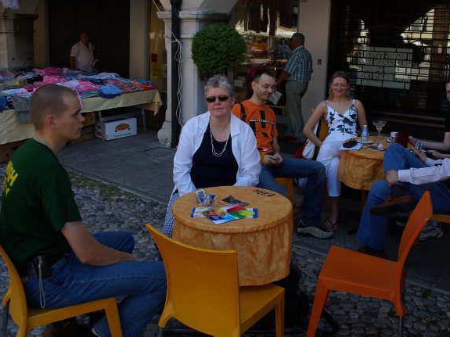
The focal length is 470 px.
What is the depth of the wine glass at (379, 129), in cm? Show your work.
Edges: (375, 120), (380, 140)
Real span ≈ 20.2 cm
Apparent span = √((380 − 375)² + (140 − 120)²) = 21 px
Distance = focal length × real span / apparent span = 470 × 20.2 / 21 = 452.1 cm
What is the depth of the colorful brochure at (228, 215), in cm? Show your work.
Edges: (191, 216), (258, 211)
Real span ≈ 37.8 cm
Apparent span = √((258 − 191)² + (216 − 211)²) = 67 px
Distance = focal length × real span / apparent span = 470 × 37.8 / 67 = 265.2 cm
